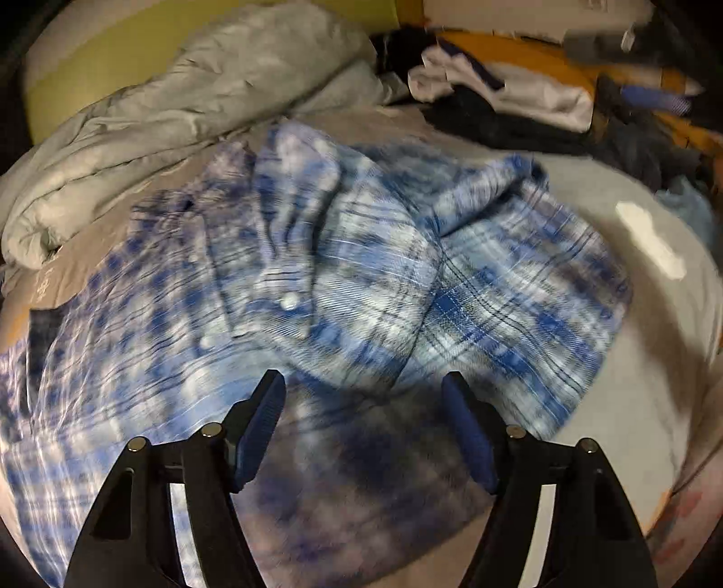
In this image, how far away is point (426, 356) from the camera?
147 millimetres

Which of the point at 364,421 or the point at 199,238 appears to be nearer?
the point at 364,421

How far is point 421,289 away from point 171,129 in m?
0.548

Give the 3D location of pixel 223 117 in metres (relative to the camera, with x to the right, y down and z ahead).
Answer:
(-0.260, -0.351, 0.395)

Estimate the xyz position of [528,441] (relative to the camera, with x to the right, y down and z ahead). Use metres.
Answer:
(0.048, 0.039, 0.060)

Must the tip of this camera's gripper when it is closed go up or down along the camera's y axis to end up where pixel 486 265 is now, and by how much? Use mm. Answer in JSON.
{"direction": "up", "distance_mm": 59}

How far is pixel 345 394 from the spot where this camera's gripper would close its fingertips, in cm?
1.6

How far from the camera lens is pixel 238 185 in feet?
0.932

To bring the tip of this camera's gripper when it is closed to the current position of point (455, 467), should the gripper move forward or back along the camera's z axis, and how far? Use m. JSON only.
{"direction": "back", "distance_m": 0.021}

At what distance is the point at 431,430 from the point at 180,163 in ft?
1.944

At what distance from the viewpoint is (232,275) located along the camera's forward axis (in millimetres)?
205

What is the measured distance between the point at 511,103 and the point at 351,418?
0.410m

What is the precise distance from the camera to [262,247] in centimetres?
22.0

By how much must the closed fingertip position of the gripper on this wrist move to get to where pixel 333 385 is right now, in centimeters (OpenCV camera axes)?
(-1.3, 0.8, 0.7)

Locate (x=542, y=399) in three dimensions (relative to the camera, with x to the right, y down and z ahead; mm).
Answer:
(97, 52, 118)

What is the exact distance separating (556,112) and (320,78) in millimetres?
452

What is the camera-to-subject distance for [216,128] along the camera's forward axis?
16.15 inches

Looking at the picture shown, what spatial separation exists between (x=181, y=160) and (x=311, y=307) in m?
0.519

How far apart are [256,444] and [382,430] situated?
66 millimetres

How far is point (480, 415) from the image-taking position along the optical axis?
2.98 inches

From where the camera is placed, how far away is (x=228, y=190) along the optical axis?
28.2 cm

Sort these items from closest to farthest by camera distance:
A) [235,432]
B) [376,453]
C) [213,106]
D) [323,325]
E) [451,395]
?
[235,432] < [451,395] < [376,453] < [323,325] < [213,106]

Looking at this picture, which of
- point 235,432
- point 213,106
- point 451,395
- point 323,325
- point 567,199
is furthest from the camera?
point 213,106

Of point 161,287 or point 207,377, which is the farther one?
point 161,287

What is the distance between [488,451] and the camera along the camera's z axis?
6.2cm

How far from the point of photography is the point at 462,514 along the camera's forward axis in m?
0.094

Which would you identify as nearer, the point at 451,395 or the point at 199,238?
the point at 451,395
